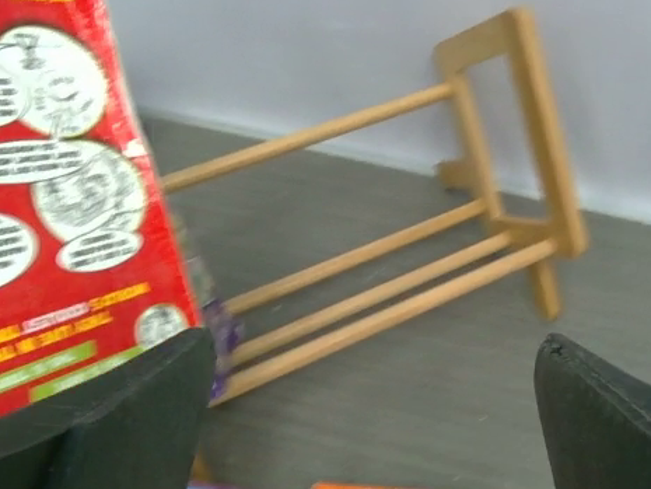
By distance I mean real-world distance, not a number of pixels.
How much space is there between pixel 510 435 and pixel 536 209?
10.20 inches

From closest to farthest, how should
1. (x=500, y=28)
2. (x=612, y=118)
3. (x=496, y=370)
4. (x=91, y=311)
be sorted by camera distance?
1. (x=91, y=311)
2. (x=500, y=28)
3. (x=496, y=370)
4. (x=612, y=118)

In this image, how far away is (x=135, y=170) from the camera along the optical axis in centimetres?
27.0

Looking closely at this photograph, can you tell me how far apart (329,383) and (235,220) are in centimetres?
21.2

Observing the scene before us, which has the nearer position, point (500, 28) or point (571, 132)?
point (500, 28)

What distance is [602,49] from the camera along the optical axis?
528 mm

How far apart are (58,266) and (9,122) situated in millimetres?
56

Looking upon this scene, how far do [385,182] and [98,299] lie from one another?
46.6 cm

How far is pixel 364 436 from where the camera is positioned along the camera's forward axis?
1.662ft

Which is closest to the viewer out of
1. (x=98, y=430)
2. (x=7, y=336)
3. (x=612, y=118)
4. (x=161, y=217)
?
(x=98, y=430)

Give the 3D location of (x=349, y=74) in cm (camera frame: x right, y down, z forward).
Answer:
(2.7, -17.8, 64.5)

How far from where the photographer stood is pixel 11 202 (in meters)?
0.233

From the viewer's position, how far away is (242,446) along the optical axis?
0.507m

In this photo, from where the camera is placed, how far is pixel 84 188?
0.255 meters

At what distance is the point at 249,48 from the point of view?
660 mm

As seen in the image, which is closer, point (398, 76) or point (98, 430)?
point (98, 430)

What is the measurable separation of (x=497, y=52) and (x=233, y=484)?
0.406 m

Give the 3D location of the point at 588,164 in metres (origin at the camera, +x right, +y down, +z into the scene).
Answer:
(0.284, -0.086, 0.630)

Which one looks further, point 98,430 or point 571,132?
point 571,132

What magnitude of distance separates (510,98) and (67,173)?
1.529ft

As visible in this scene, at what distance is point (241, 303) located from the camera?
0.544 m

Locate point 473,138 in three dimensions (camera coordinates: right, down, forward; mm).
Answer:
(142, -101, 569)

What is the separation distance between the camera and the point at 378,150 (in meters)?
0.704
